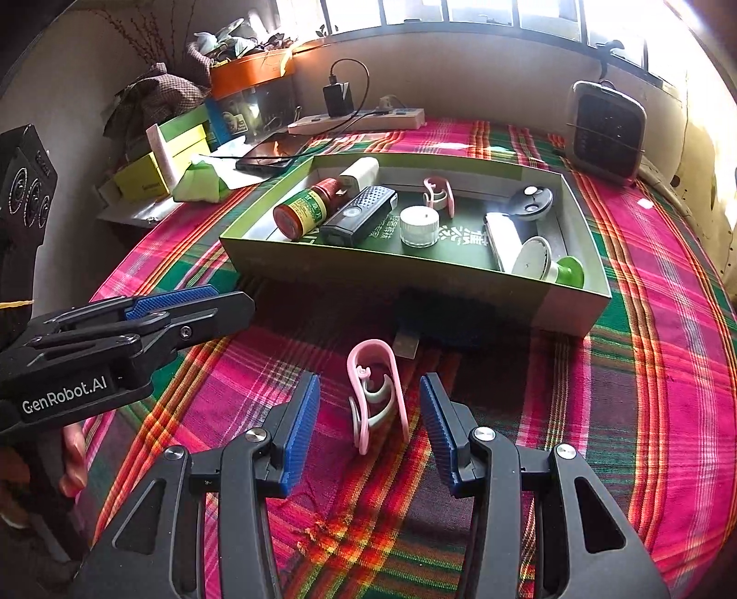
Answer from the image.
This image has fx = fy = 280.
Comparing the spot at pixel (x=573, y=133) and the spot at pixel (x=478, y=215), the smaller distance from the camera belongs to the spot at pixel (x=478, y=215).
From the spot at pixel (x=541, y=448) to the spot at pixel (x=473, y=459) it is 6 centimeters.
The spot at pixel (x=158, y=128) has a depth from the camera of 31 centimeters.
